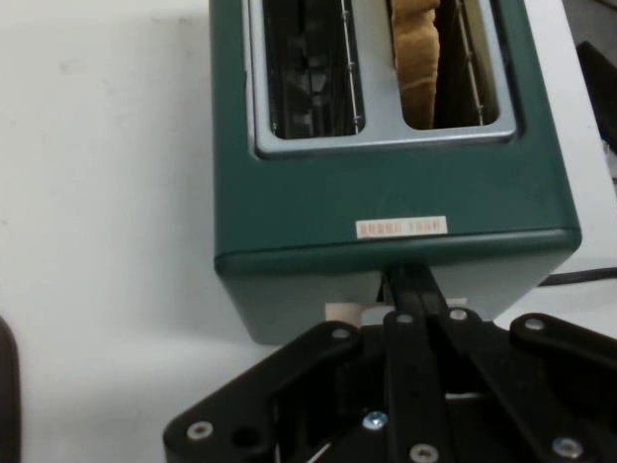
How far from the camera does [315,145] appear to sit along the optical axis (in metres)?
0.20

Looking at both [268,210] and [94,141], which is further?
[94,141]

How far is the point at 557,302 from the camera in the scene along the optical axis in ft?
1.16

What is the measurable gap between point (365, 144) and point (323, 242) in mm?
39

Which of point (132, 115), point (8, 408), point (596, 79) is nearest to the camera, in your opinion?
point (8, 408)

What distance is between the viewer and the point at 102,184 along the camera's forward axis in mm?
394

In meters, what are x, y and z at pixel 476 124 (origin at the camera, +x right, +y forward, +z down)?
(0.063, 0.225, -0.040)

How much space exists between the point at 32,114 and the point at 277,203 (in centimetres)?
28.9

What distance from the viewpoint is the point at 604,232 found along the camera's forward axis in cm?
36.8

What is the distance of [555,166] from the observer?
0.20m

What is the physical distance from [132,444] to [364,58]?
245 millimetres

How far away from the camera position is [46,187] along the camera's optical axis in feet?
1.29

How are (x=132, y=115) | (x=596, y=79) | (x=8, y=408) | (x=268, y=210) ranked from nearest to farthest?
(x=268, y=210) → (x=8, y=408) → (x=132, y=115) → (x=596, y=79)

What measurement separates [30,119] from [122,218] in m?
0.10

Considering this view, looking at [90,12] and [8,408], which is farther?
[90,12]

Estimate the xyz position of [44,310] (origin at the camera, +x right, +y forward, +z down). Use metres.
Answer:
(-0.158, 0.363, 0.047)

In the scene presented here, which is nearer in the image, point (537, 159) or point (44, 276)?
point (537, 159)

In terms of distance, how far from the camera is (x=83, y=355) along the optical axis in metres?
0.35

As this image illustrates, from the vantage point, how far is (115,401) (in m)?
0.34

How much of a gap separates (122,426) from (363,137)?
23.0cm

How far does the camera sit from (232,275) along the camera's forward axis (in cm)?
19.4

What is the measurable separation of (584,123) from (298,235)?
28.5 centimetres

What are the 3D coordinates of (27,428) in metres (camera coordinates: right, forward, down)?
(-0.157, 0.338, 0.111)
